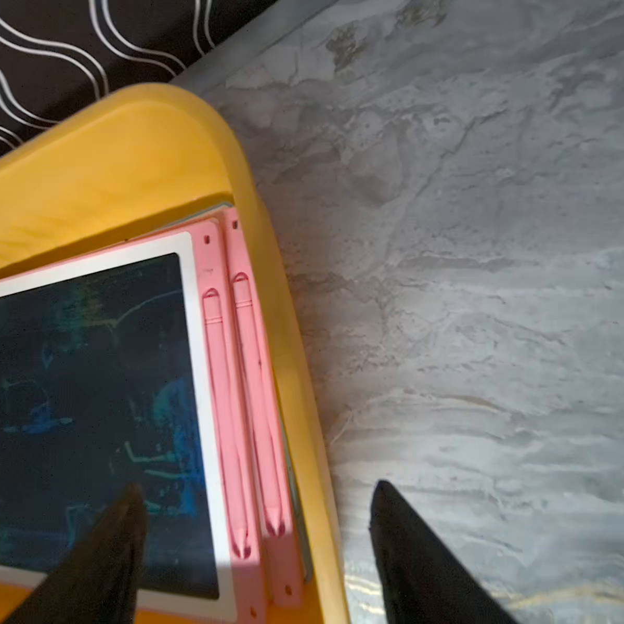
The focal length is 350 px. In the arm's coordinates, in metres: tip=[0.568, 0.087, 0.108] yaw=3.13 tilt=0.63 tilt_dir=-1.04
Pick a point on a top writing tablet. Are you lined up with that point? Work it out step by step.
Top writing tablet: pixel (56, 406)
Where the gripper would land, going straight down: (326, 424)
Offset right in the picture ≈ -0.158 m
Offset up in the picture ≈ 0.001 m
Picture right, in the arm's axes = (cos(yaw), sin(yaw)) = (cos(3.13), sin(3.13)) = (-1.000, 0.012)
Picture up, in the arm's axes = (-sin(yaw), cos(yaw)) = (-0.012, -1.000)
Move = offset right · picture right + offset up · picture up = -0.158 · (-1.000, 0.012) + 0.001 · (-0.012, -1.000) = (0.158, -0.003) m
New position = tip + move = (0.568, 0.087) + (0.158, -0.003) = (0.726, 0.084) m
Length of the move = √(0.158² + (-0.003)²) = 0.158 m
Lined up (within 0.02 m)? 0.158 ≥ 0.02, so no
